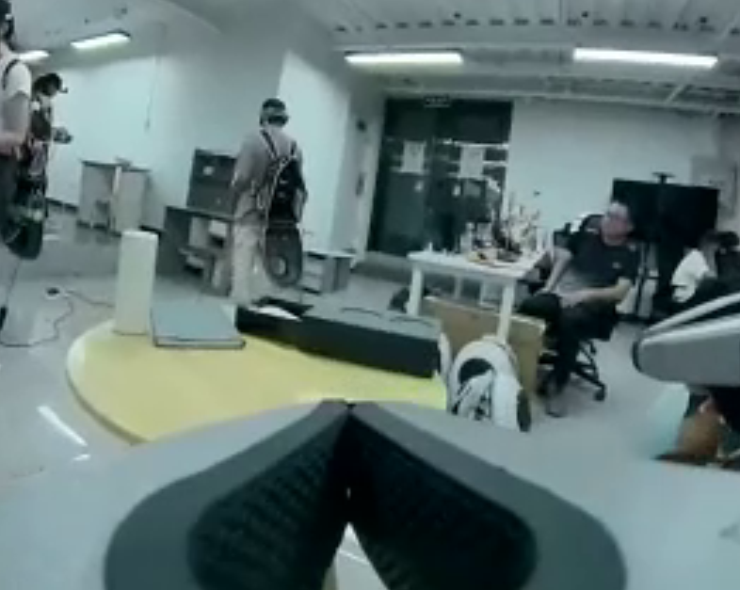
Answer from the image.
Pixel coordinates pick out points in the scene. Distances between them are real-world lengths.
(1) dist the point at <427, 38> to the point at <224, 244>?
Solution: ~9.3 ft.
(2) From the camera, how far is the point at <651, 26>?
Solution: ~9.6 ft.
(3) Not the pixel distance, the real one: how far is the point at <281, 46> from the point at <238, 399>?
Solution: ~13.1 ft.
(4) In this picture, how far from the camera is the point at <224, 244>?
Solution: ~12.0 ft.
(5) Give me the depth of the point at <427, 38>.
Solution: ~12.1 ft.
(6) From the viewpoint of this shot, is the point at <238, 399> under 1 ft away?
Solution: No.
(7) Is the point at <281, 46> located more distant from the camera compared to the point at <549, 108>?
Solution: No.
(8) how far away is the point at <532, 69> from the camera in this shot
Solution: ~13.4 ft.
